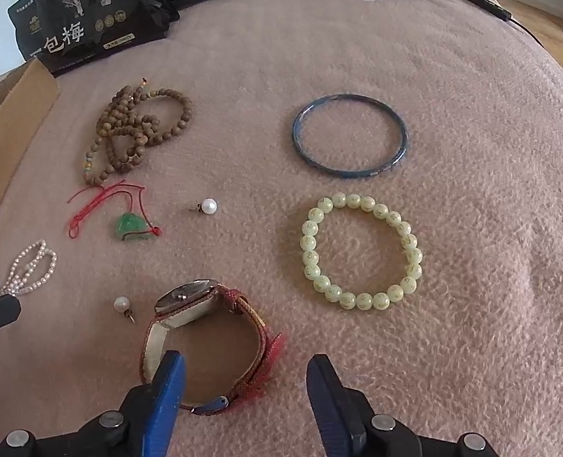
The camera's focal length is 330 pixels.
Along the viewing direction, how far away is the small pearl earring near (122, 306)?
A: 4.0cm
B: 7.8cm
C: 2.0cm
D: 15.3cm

D

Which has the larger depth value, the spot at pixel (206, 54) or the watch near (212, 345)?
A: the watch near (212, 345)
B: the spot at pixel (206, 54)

B

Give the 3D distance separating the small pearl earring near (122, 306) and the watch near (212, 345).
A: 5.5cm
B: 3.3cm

A

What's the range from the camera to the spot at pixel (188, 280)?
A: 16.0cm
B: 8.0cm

A

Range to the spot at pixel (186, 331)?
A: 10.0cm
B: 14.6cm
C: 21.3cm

B

